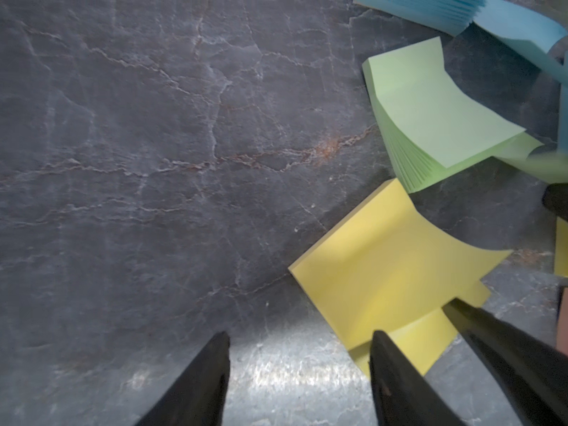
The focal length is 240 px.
The camera is separated from the spot at (561,63) by 17.1 cm.
The spot at (90,202) sits 11.3 cm from the camera.
From the viewpoint of this photo, the spot at (121,32) is 11.7 cm away.
The direct distance between the spot at (352,131) and the spot at (121,32) works out to 12.5 cm.
The spot at (348,63) appears at a camera distance of 13.9 cm.
The distance from the camera to the spot at (167,311) is 11.8 cm.
